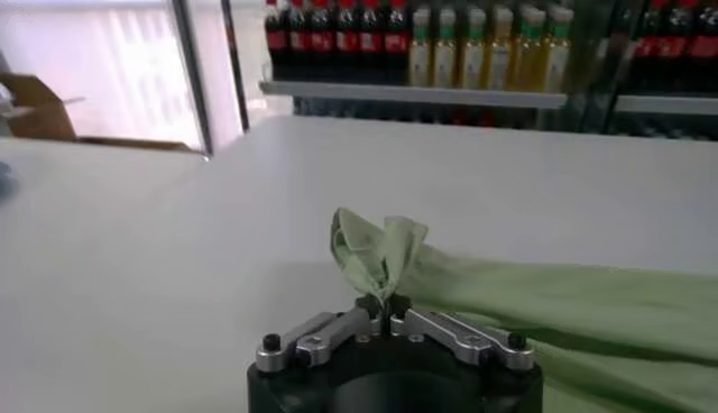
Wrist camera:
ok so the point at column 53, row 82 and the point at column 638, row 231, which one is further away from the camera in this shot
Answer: the point at column 53, row 82
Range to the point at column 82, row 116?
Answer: roughly 2.1 m
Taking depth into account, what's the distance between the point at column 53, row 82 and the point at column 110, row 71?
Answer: roughly 0.4 m
